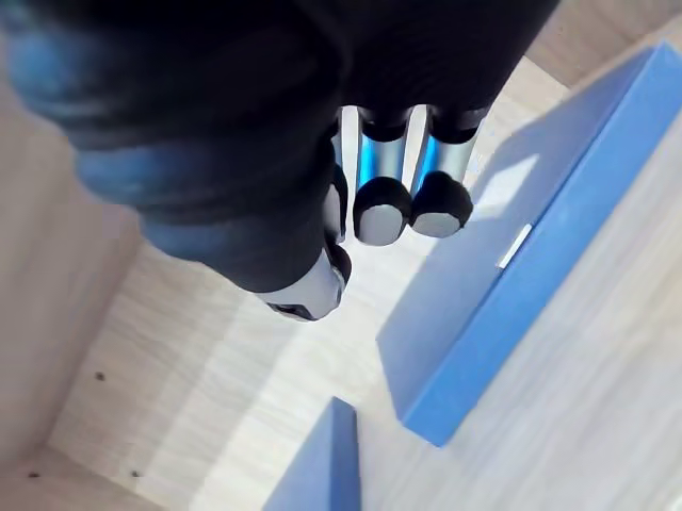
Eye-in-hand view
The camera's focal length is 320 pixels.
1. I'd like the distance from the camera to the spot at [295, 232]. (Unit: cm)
7.0 cm
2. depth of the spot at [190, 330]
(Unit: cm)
43.9 cm
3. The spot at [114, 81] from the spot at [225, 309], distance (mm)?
424 mm
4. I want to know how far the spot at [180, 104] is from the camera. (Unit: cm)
4.2 cm
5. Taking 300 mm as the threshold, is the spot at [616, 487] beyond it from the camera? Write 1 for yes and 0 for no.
0
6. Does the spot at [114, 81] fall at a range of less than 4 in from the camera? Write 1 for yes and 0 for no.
1
